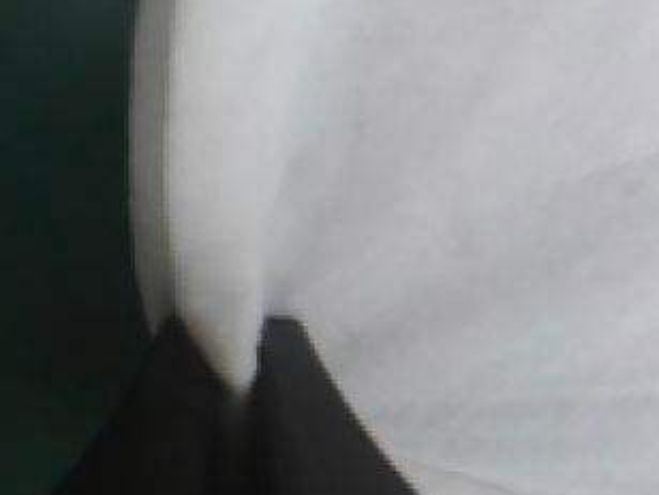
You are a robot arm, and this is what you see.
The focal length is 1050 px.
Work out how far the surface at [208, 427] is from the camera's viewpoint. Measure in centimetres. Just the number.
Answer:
9.7
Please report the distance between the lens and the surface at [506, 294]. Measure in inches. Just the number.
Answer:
4.8
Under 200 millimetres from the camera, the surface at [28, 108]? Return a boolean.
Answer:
true
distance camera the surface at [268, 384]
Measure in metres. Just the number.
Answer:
0.104
